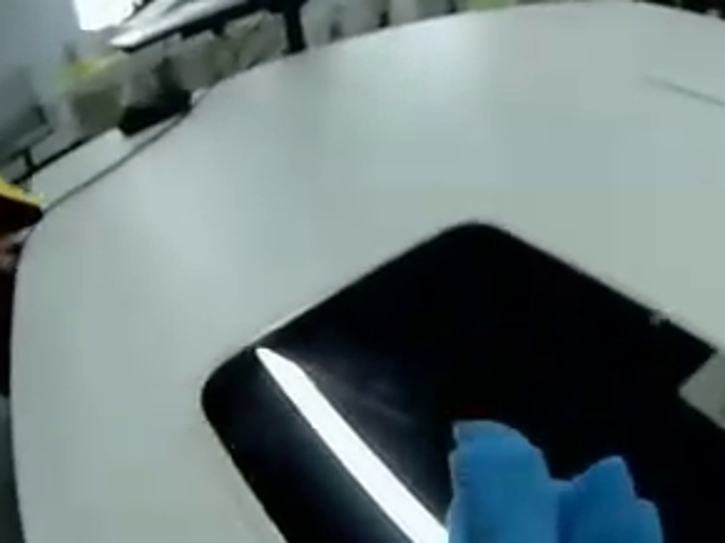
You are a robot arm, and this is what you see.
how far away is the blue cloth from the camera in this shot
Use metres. 0.104
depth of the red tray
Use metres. Not in this picture.
